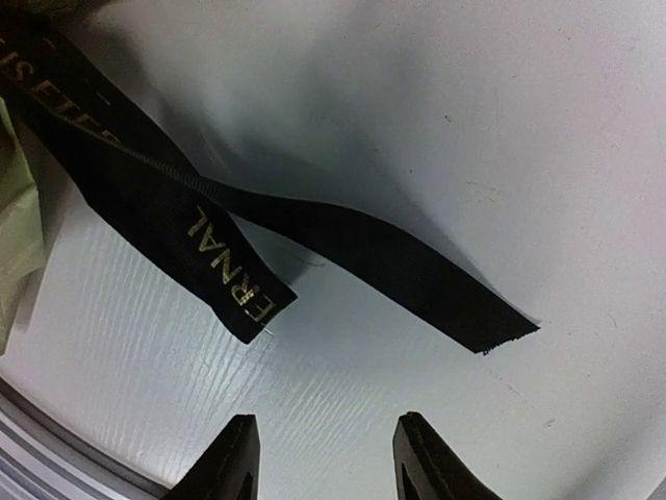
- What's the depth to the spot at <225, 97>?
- 12.0 cm
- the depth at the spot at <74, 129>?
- 8.1 cm
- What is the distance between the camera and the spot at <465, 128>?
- 12.4 cm
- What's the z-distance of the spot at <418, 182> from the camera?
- 12.7 cm
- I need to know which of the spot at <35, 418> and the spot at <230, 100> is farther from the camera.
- The spot at <35, 418>
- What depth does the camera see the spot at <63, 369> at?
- 13.9 cm
